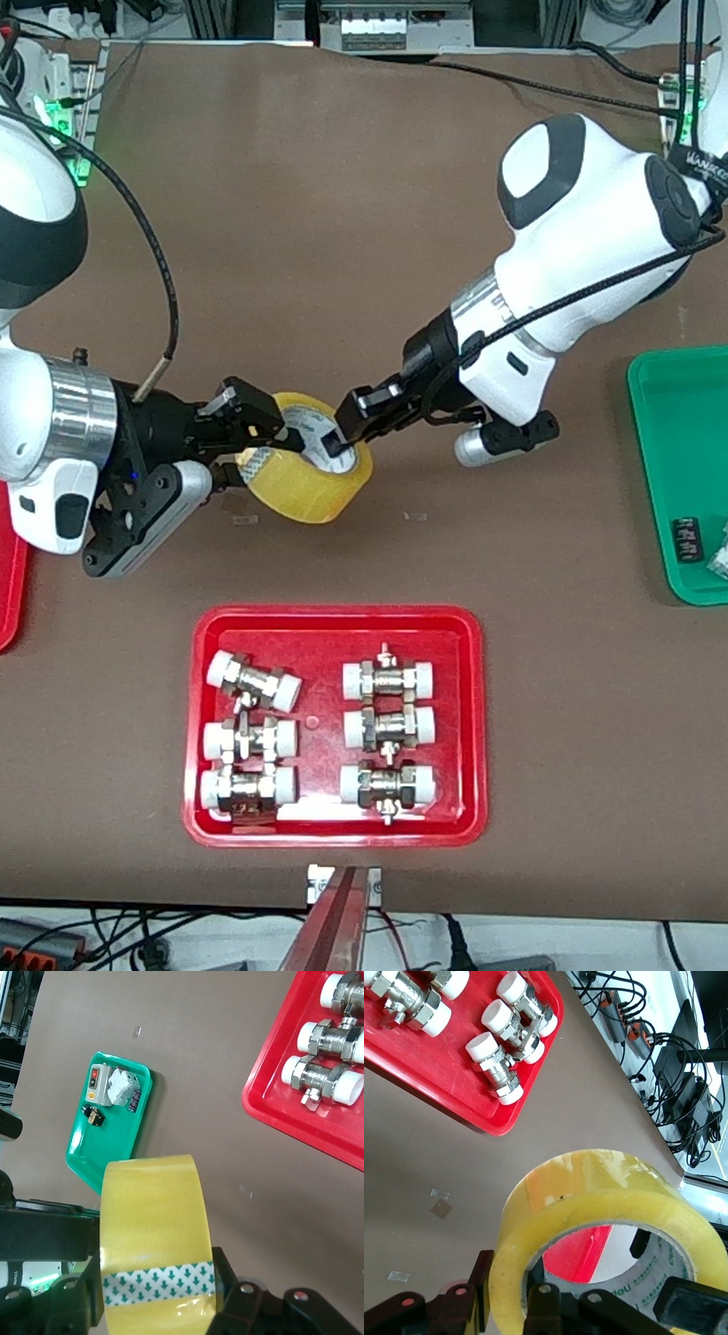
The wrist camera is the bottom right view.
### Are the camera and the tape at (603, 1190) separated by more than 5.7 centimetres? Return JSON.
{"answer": true}

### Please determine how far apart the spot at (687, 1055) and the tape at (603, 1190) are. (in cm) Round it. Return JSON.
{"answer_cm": 96}

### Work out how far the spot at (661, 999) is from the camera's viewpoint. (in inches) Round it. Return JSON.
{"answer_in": 32}

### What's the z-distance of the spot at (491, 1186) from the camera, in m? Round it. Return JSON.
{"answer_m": 0.50}

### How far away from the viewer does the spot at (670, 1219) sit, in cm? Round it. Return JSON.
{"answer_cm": 12}

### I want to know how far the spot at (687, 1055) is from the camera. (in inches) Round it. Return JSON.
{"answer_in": 36}

